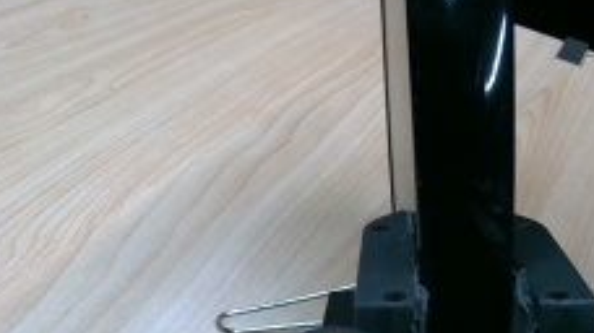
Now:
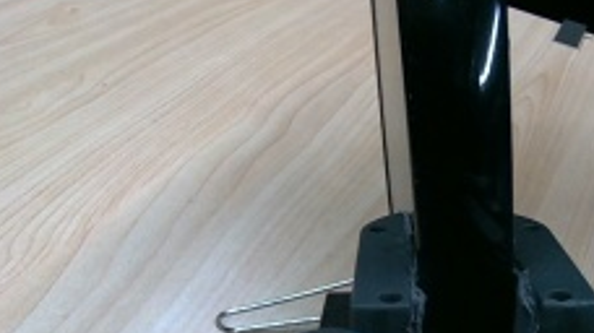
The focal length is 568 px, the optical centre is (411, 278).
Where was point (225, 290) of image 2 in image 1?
[226, 291]
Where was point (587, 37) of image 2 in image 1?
[589, 55]
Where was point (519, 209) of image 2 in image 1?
[519, 211]
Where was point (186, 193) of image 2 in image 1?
[190, 196]
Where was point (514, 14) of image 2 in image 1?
[519, 29]
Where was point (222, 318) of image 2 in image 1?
[222, 319]
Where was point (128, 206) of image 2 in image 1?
[133, 207]
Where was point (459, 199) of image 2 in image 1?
[463, 193]
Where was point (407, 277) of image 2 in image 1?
[410, 274]
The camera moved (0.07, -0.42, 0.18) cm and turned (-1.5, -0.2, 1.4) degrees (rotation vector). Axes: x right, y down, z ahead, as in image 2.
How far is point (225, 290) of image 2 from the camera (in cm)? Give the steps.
Match in image 1: (226, 291)
Lens distortion: small
With the camera's turn undone = (226, 291) rotated by (1.5, 0.2, -1.4) degrees = (228, 281)
Disparity in y = 281 - 290 = -9 px, too small to triangulate
Estimated depth ≈ 23.8 cm
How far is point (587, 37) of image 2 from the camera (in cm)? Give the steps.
Match in image 1: (589, 55)
Lens distortion: small
With the camera's turn undone = (589, 55) rotated by (1.5, 0.2, -1.4) degrees = (587, 33)
Disparity in y = 33 - 37 = -4 px, too small to triangulate
Estimated depth ≈ 46.2 cm
